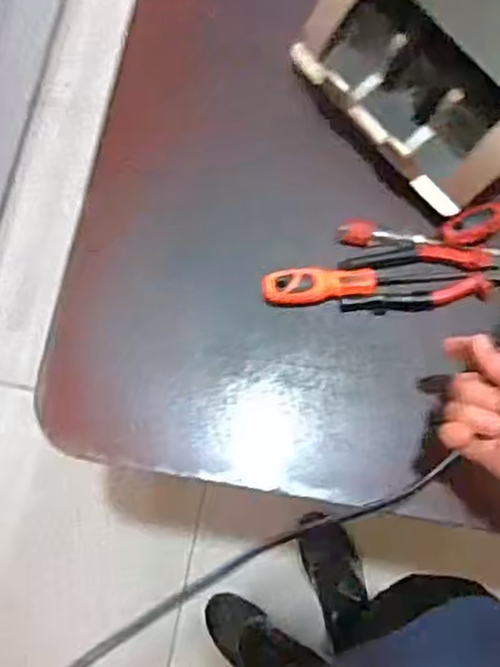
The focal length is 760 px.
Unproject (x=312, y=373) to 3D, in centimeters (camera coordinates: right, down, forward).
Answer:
(6.0, 3.7, 72.5)

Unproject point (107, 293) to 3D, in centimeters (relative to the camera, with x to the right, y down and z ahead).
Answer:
(-13.5, -3.9, 72.8)

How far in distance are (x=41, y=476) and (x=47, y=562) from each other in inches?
6.36

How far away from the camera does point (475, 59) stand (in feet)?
2.02

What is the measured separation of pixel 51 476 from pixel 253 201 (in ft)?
3.03

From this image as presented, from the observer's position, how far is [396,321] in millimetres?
727

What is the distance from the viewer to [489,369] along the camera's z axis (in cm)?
55.9

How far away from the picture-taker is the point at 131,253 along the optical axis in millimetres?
732

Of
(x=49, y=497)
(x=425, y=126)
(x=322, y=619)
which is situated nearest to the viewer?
(x=425, y=126)

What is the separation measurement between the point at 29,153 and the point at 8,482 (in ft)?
2.07

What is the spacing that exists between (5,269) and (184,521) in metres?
0.58

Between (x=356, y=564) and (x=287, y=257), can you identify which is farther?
(x=356, y=564)

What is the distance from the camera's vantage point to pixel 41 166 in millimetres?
1497

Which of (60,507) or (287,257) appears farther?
(60,507)

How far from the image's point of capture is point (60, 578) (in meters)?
1.48

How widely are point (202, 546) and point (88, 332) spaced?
31.34 inches

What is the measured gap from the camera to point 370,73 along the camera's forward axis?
71.4 centimetres

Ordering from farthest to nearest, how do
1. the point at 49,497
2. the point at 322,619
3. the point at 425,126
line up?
the point at 49,497
the point at 322,619
the point at 425,126

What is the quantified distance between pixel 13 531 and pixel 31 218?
23.63 inches

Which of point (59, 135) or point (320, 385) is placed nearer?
point (320, 385)

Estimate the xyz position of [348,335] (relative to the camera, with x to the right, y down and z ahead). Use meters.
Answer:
(0.094, 0.001, 0.726)

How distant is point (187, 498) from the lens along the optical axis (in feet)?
4.67

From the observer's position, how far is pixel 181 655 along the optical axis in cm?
134.1
